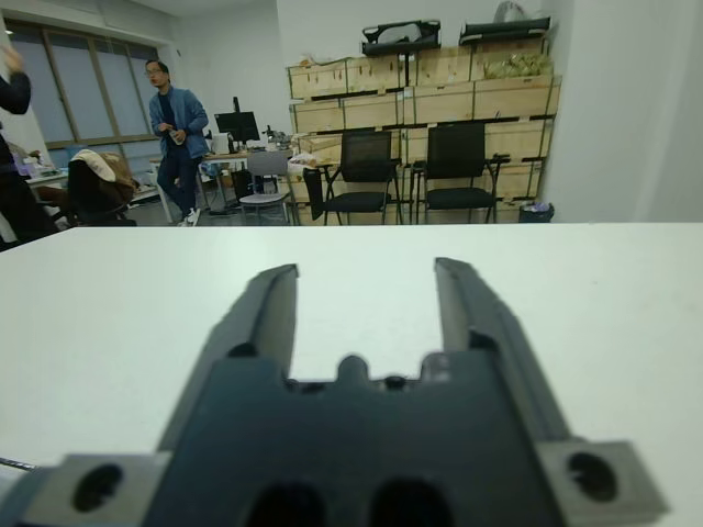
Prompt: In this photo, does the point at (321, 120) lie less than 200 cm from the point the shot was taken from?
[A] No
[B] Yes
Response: [A] No

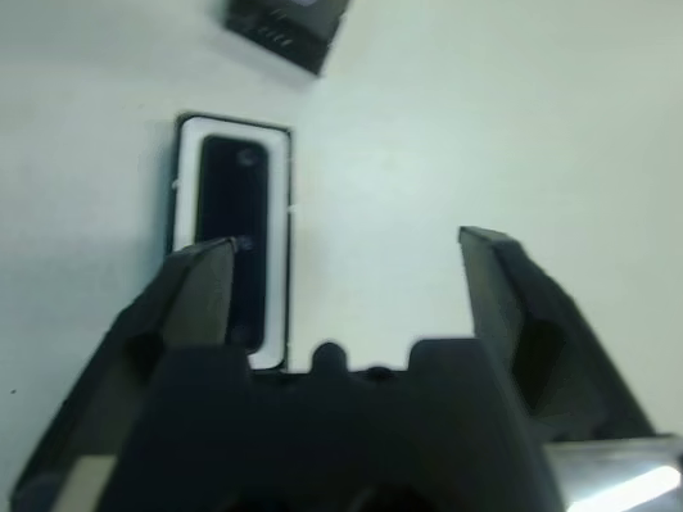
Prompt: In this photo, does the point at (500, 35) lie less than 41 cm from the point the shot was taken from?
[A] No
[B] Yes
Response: [B] Yes

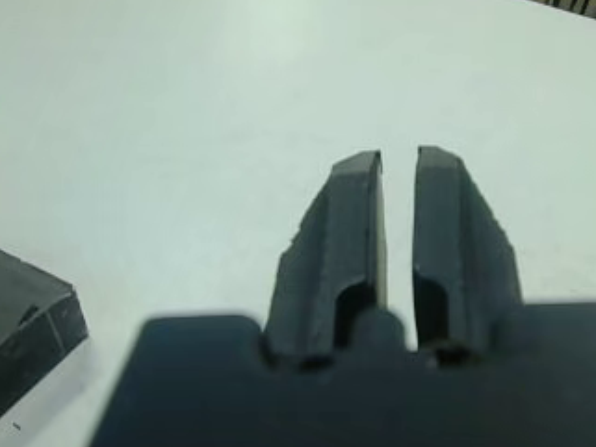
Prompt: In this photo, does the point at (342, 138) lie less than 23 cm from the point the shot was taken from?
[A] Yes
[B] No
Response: [B] No

